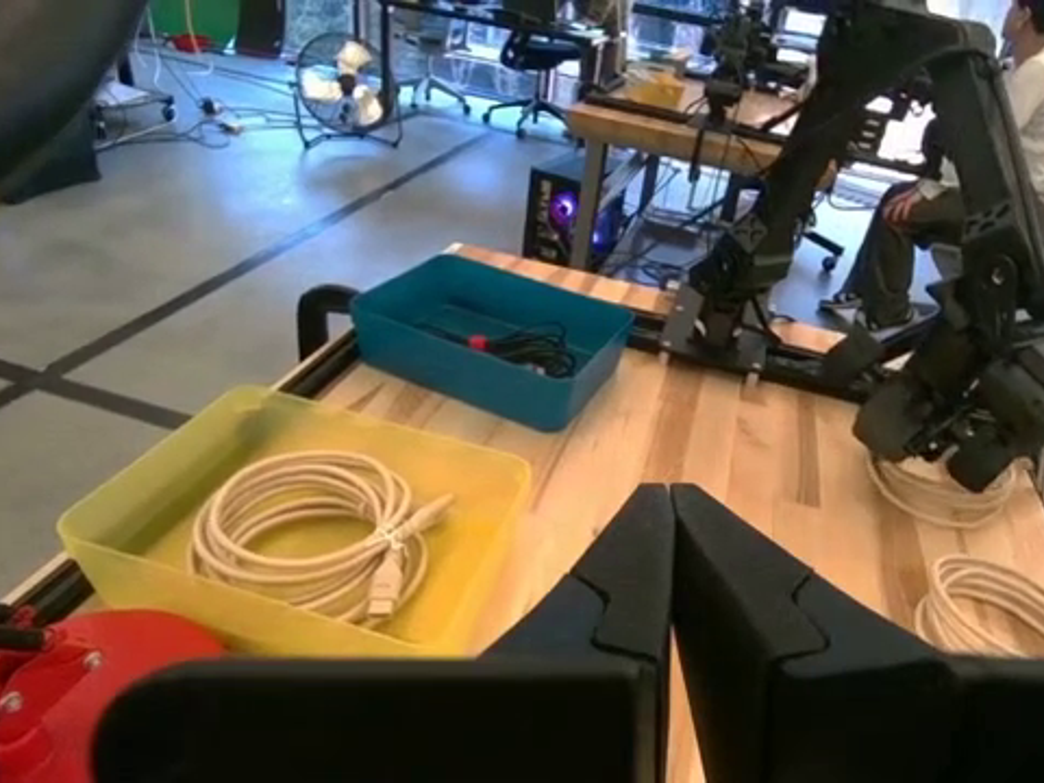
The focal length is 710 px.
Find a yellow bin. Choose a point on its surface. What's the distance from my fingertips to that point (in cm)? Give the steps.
Where the fingertips would meet: pixel (672, 521), depth ≈ 11.0 cm
Yellow bin: pixel (127, 529), depth ≈ 47.2 cm
Forward = object depth − fingertip depth = 47.2 − 11.0 = 36.2 cm
Right of the fingertips ≈ -33.5 cm
Down from the fingertips ≈ 7.0 cm
Straight-line distance = √(forward² + right² + down²) = √(36.2² + (-33.5)² + 7.0²) = 49.8 cm
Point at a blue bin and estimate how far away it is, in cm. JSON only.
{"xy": [455, 294], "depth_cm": 86.6}
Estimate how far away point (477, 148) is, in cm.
434.5
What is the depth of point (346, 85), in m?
3.950
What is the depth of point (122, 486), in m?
0.464
